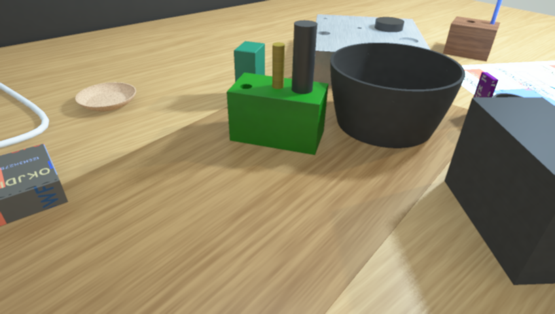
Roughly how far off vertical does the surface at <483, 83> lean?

about 0 degrees

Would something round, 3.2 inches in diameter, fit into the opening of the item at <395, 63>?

yes

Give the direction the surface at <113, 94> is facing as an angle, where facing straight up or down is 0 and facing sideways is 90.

about 2 degrees

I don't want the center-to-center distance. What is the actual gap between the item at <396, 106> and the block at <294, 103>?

about 0.3 inches

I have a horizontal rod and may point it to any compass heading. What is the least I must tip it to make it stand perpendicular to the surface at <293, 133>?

about 0 degrees

